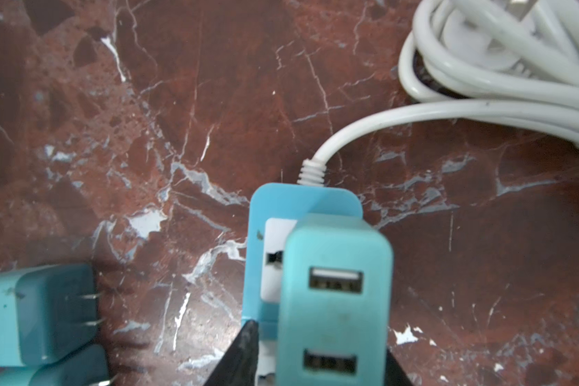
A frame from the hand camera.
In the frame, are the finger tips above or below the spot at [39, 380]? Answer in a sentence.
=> The finger tips appear above the spot at [39, 380] in the frame.
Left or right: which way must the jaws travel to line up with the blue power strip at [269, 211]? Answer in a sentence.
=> In the photo, the blue power strip at [269, 211] is found to the left of the gripper.
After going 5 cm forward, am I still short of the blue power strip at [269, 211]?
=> No.
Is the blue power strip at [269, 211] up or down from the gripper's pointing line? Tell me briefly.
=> It's up in the gripper's frame.
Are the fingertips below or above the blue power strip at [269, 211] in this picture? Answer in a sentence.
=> The fingertips appear below the blue power strip at [269, 211] in the picture.
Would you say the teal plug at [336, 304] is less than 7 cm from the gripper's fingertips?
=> Yes.
